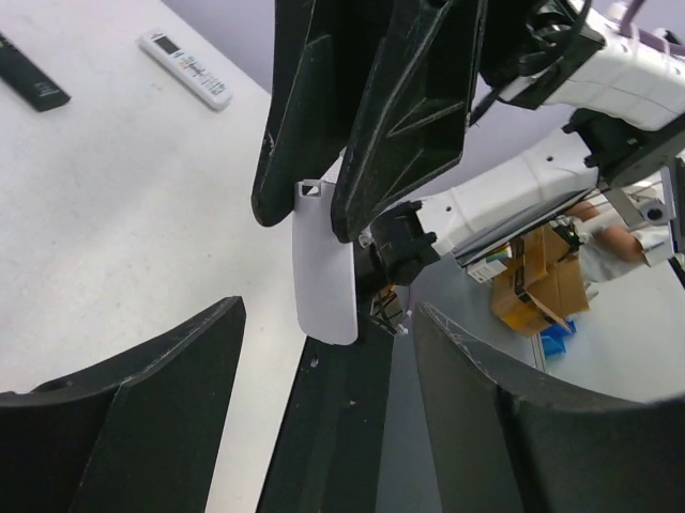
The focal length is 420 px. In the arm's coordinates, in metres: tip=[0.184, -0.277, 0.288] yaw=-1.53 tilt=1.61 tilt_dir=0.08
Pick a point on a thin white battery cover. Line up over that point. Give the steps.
Thin white battery cover: pixel (324, 267)
Where the gripper would land: (326, 309)
Error right in the picture: about -0.008 m
Error up in the picture: about 0.009 m
Picture right, in the arm's axes = (cos(yaw), sin(yaw)) = (cos(-1.53), sin(-1.53)) = (0.041, -0.999)
Picture up, in the arm's axes = (-sin(yaw), cos(yaw)) = (0.999, 0.041)
Move = error right * picture right + error up * picture up = -0.008 * (0.041, -0.999) + 0.009 * (0.999, 0.041) = (0.009, 0.008) m
New position = tip + move = (0.184, -0.277) + (0.009, 0.008) = (0.193, -0.269) m
Distance to move = sqrt(0.009^2 + 0.008^2) = 0.012 m
Lined up already (within 0.02 m)? 0.012 < 0.02, so yes
